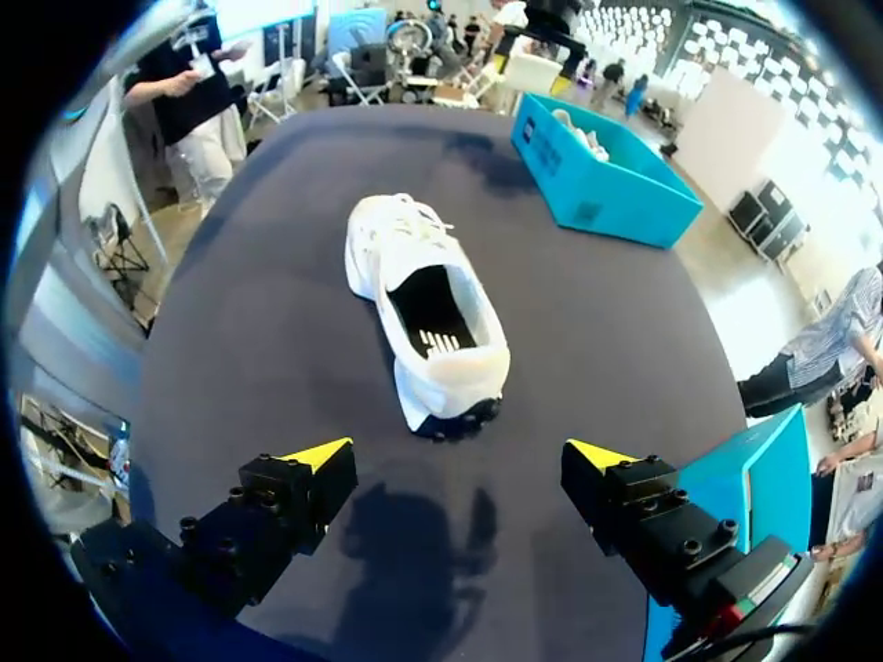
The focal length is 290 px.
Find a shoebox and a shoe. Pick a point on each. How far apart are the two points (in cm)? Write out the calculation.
Shoebox: pixel (629, 196), depth ≈ 37.4 cm
Shoe: pixel (406, 265), depth ≈ 20.2 cm
Gap in the image plane ≈ 36.2 cm
Depth gap = 37.4 - 20.2 = 17.2 cm
Total distance = √(gap in the image plane² + depth gap²) = √(36.2² + 17.2²) = 40.1 cm
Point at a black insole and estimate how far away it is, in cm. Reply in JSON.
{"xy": [424, 302], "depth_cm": 26.8}
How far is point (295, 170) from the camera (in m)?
0.424
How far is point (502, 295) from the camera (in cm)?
34.9
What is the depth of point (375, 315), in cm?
30.9
